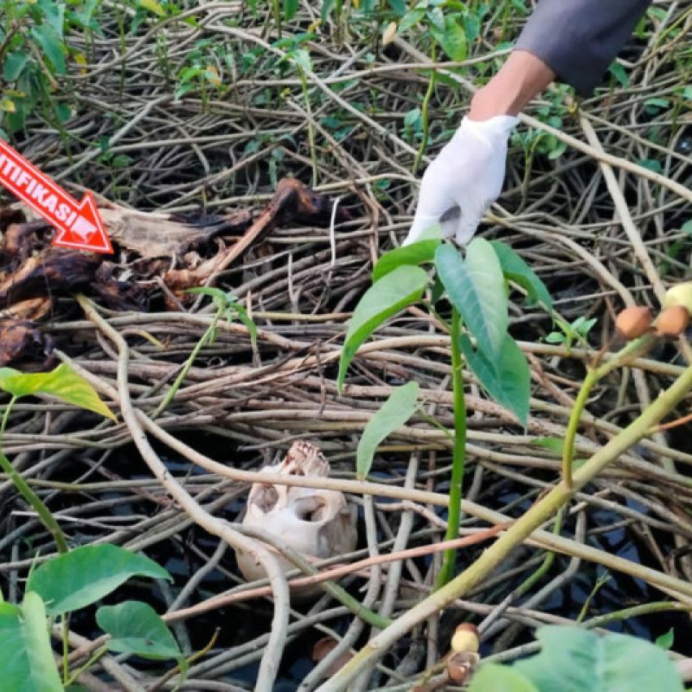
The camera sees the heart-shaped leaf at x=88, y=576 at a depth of 1.01 metres.
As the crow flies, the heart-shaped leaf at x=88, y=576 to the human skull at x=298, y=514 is 0.43 metres.
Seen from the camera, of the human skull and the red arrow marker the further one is the red arrow marker.
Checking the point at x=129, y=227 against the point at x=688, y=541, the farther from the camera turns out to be the point at x=129, y=227.
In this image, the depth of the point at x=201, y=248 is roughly 1.97 metres.
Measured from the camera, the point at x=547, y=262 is 1.97 metres away.
